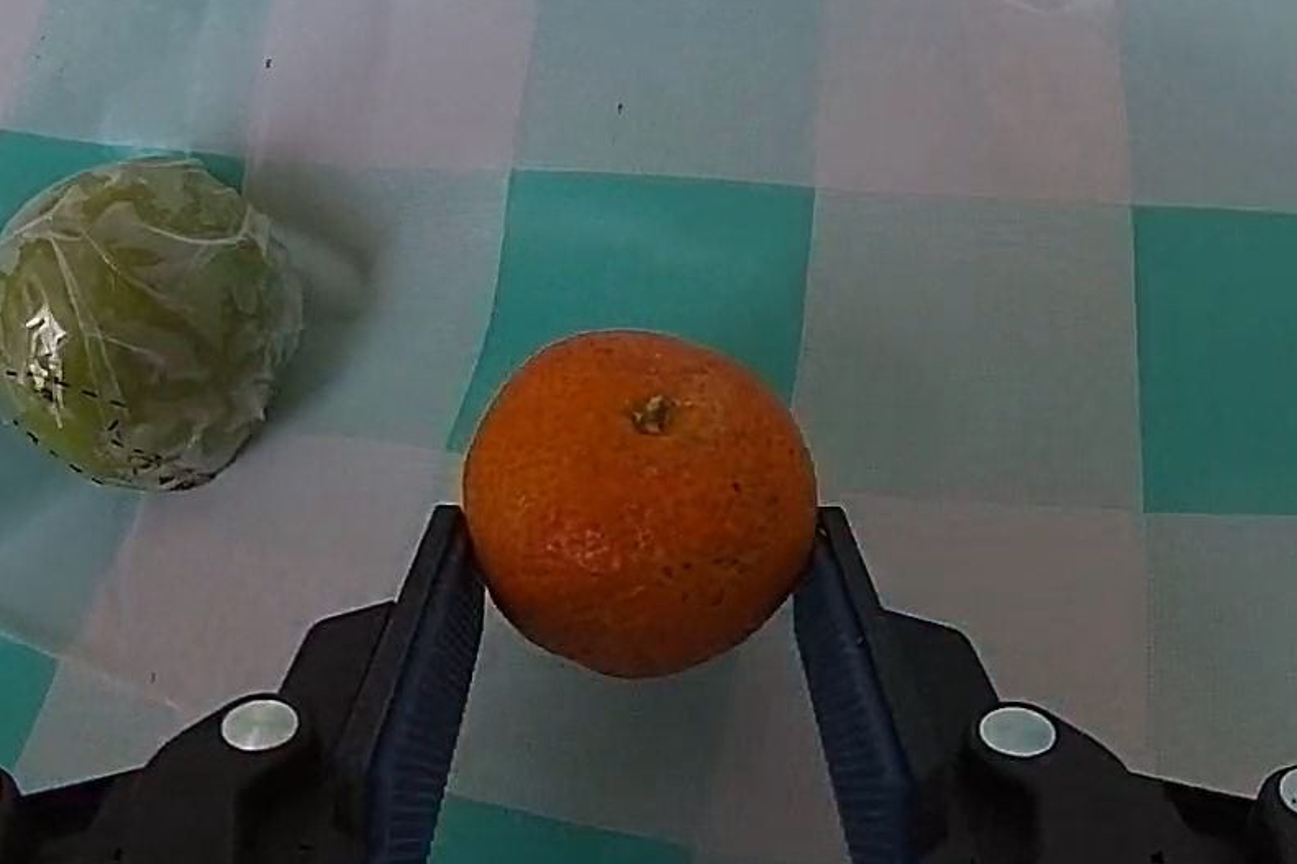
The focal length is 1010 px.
To grasp the large orange located at (633, 471), what opening width is needed (inches)? Leave out the unit.

1.5

Could you figure out which of the green fruit and the large orange located at (633, 471) is farther away?

green fruit

dist the green fruit located at (133, 336) to the large orange located at (633, 471) (inches)? Leave out the unit.

3.5

